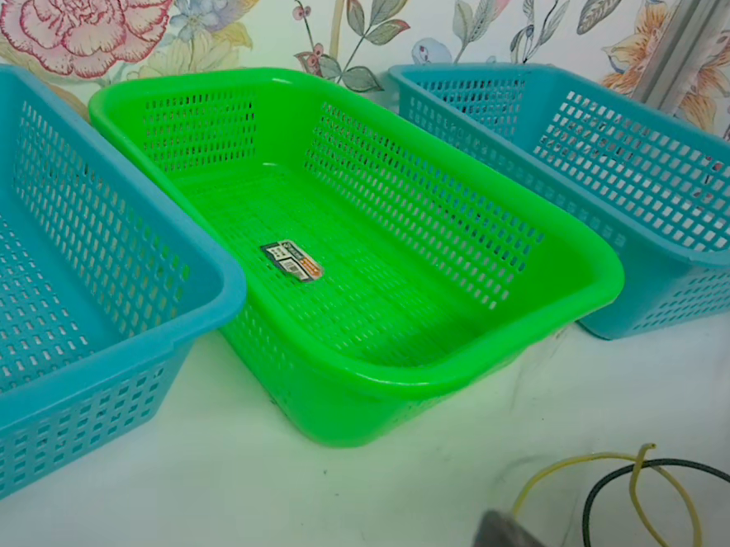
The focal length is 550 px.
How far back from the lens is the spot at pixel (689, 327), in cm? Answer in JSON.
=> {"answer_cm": 57.3}
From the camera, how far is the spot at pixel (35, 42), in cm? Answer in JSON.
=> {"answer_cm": 43.7}
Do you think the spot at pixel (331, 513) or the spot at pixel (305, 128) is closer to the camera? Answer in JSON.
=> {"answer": "spot at pixel (331, 513)"}
